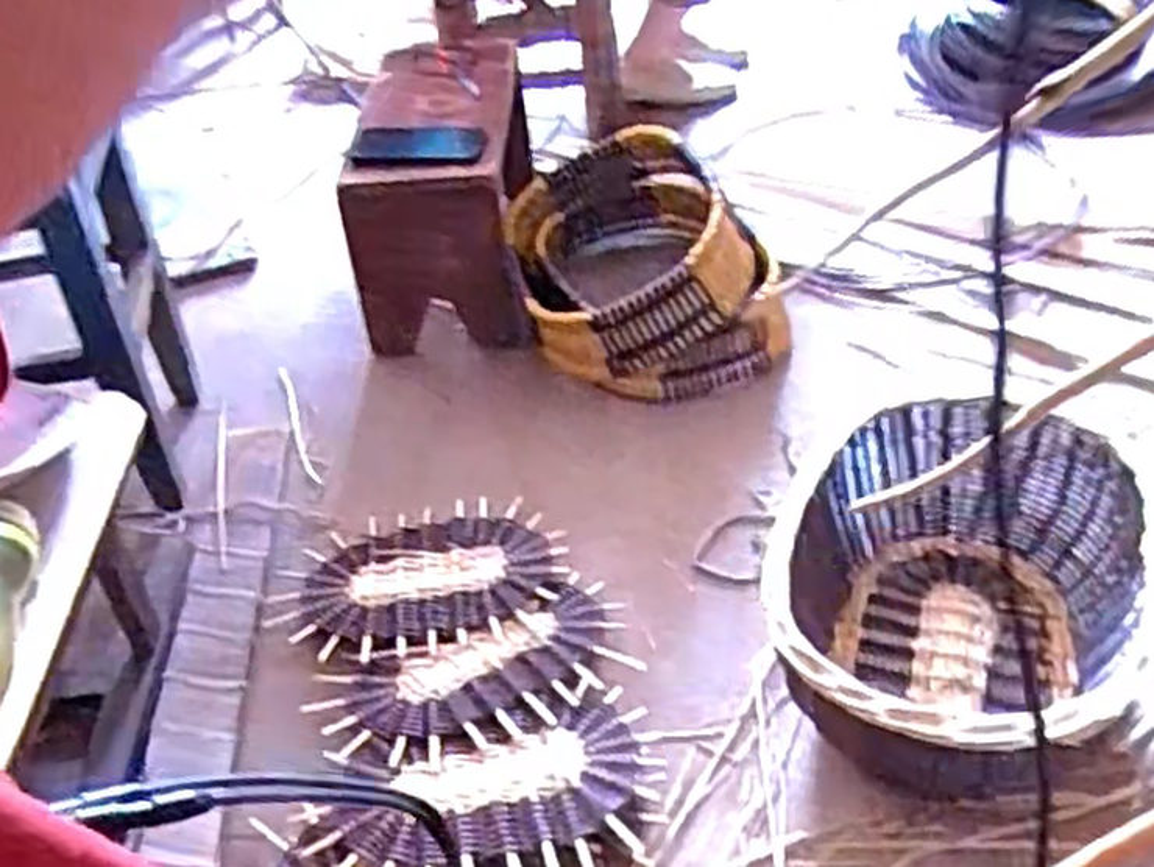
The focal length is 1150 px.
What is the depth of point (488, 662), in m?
1.068
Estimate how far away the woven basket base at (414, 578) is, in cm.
118.5
